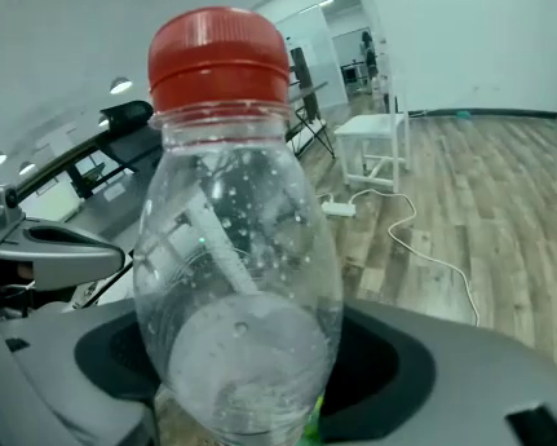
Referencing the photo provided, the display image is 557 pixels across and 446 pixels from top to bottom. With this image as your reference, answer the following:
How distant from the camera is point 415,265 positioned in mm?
813

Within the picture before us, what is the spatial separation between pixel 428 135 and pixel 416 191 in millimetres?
1038

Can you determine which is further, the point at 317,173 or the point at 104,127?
the point at 104,127

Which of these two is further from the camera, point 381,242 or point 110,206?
point 381,242

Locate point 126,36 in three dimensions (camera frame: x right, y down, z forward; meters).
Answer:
(-2.710, -3.372, 1.966)

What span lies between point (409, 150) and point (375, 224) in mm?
690

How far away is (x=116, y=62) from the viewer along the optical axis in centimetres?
238.2

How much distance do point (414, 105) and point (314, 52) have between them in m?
2.523

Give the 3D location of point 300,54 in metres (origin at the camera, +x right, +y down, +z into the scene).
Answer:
(0.371, -2.273, 2.133)

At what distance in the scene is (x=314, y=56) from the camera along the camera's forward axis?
322.3 cm

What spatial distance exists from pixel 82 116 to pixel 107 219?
608.1 centimetres

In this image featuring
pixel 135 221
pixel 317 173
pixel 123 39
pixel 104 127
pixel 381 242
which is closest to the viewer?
pixel 135 221

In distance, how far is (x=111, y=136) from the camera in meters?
0.666

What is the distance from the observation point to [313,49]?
313.5 cm

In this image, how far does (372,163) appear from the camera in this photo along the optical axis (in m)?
1.557

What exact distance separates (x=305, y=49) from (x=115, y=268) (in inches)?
188.43

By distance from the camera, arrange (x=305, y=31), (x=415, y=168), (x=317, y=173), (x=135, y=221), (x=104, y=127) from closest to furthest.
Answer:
(x=135, y=221)
(x=415, y=168)
(x=317, y=173)
(x=305, y=31)
(x=104, y=127)

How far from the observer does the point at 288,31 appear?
3016 millimetres

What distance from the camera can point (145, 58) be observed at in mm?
2728

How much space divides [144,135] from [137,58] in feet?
13.408

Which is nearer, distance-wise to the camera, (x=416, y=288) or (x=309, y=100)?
(x=416, y=288)

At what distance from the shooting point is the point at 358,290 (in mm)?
828

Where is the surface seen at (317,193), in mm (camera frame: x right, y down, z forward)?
(298, -223, 1485)
